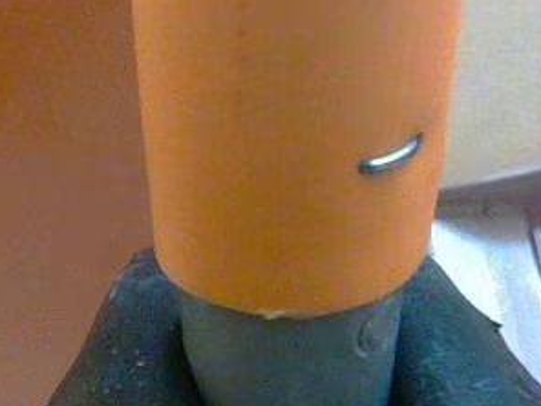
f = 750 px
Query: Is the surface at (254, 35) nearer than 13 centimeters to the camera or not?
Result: Yes.
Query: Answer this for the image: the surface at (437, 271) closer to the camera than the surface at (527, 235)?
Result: Yes.
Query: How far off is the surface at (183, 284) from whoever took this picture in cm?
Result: 6.2 centimeters.
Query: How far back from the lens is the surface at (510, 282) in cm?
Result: 66.4 centimeters.
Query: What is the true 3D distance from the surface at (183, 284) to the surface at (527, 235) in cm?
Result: 66.2 centimeters.
